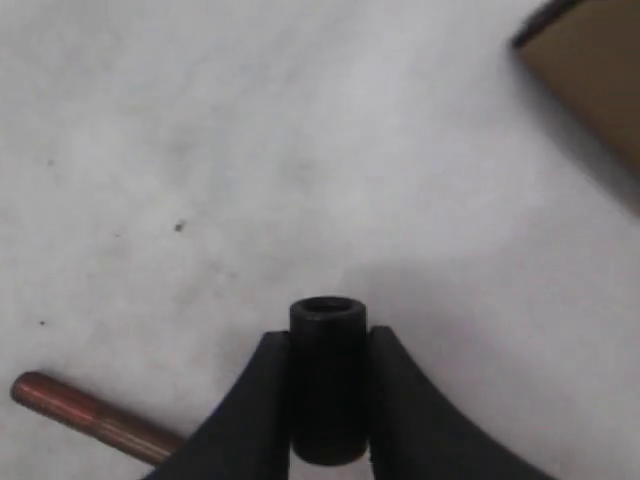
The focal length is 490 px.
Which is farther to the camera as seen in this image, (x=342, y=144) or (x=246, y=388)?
(x=342, y=144)

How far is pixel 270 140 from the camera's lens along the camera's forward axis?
14.0 cm

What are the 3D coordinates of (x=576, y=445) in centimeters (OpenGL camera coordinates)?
(7.6, -6.9, -15.0)

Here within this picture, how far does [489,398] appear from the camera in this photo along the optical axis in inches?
5.85

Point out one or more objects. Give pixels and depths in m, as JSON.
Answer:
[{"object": "cloth", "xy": [201, 120], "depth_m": 0.140}]

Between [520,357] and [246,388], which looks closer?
[246,388]

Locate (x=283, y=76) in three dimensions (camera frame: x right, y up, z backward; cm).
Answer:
(-1.2, 4.0, -13.8)

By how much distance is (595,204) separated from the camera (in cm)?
14.1

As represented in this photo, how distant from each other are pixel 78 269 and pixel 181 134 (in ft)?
0.167

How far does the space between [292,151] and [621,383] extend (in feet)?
0.392

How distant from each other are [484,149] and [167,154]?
9.1 centimetres

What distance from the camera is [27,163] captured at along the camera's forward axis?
142 mm

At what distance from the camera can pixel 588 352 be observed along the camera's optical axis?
14.6cm

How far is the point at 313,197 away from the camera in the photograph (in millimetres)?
142

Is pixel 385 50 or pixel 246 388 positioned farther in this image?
pixel 385 50

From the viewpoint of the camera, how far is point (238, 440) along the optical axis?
2.94 inches

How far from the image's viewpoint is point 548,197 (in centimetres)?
14.1

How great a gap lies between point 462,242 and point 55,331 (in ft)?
0.408
